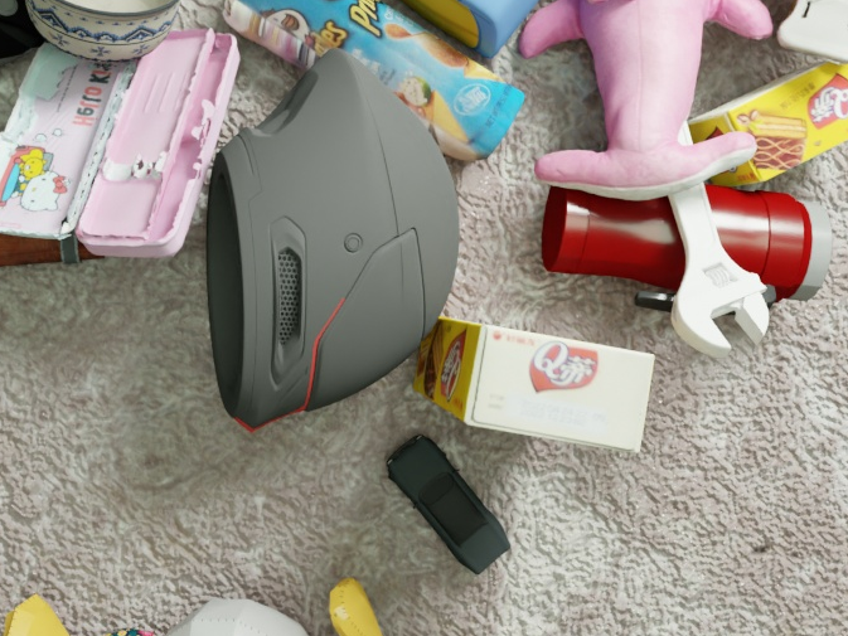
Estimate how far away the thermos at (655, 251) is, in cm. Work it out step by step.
Edge pixels: (543, 218), (831, 255)
Actual size across the view ≈ 21.8 cm
Apparent size = √((831 - 543)² + (255 - 218)²) = 290 px
Focal length ≈ 1160 px
Distance = focal length · actual size / apparent size = 1160 · 21.8 / 290 = 87.2 cm
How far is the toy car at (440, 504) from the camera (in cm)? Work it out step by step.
Edge pixels: (398, 447), (494, 561)
Actual size across the view ≈ 11.3 cm
Apparent size = √((494 - 398)² + (561 - 447)²) = 149 px
Distance = focal length · actual size / apparent size = 1160 · 11.3 / 149 = 88.0 cm
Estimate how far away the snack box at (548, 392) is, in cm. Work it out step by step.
Edge pixels: (416, 366), (647, 406)
Actual size across the view ≈ 16.0 cm
Apparent size = √((647 - 416)² + (406 - 366)²) = 234 px
Distance = focal length · actual size / apparent size = 1160 · 16.0 / 234 = 79.3 cm
